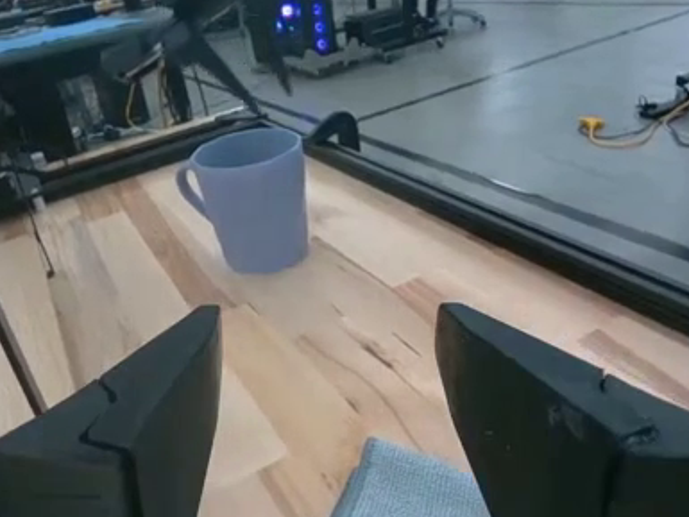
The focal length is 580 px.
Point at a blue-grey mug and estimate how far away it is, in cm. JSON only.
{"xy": [274, 245], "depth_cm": 46.9}
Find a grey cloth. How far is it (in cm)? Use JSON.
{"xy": [408, 500], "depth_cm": 24.9}
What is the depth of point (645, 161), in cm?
262.8
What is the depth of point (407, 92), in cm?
416.5
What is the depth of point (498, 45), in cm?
482.7
